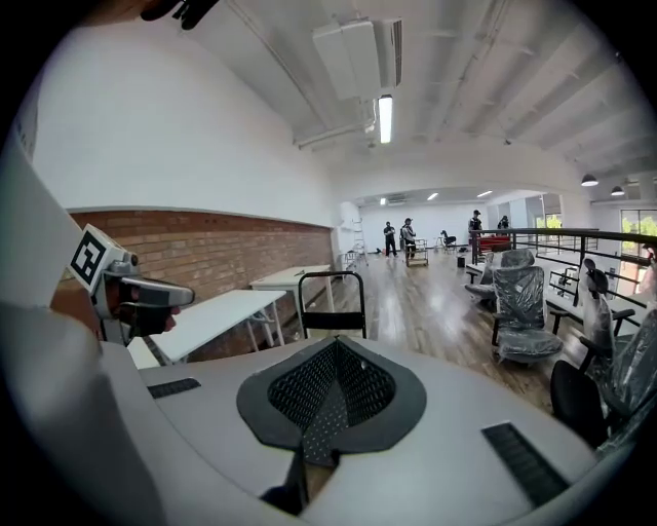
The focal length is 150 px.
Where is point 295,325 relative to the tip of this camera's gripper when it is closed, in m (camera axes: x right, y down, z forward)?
(-0.533, 0.803, 1.886)

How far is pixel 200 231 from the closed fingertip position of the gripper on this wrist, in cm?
140.0

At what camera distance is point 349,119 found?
2.252 m

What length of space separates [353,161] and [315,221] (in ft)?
7.268

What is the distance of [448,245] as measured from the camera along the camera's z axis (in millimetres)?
5161

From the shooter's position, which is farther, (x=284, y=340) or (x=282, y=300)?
(x=282, y=300)

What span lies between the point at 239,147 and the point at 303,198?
1319mm

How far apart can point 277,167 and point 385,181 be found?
279.7cm

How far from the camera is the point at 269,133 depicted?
158.2cm

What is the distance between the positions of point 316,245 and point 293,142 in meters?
1.956

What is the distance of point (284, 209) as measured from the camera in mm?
1930

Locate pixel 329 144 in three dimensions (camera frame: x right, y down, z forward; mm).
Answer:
(-122, -2450, 2775)

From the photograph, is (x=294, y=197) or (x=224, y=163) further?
(x=294, y=197)

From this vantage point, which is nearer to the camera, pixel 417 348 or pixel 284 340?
pixel 417 348

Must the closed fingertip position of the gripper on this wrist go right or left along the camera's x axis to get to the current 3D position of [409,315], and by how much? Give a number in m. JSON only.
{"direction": "right", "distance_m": 0.980}

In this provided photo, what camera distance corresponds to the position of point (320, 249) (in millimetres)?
3382

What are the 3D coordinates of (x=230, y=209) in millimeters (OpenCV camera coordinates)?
(-887, -452, 1138)

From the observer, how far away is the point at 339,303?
2.630 meters

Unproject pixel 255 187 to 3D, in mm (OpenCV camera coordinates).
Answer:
(-823, -772, 1411)

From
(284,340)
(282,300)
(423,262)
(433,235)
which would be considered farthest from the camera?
(433,235)

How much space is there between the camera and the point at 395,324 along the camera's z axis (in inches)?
68.38

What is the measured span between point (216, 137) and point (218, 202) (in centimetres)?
60.9

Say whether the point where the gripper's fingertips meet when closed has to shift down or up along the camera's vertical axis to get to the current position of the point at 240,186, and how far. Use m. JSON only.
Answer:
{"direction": "up", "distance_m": 0.761}

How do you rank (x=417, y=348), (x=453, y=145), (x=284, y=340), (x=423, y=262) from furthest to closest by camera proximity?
(x=423, y=262), (x=453, y=145), (x=284, y=340), (x=417, y=348)

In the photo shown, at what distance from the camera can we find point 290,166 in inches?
80.93

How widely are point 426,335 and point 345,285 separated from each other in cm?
239.7

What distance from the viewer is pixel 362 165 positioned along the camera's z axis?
3.622 metres
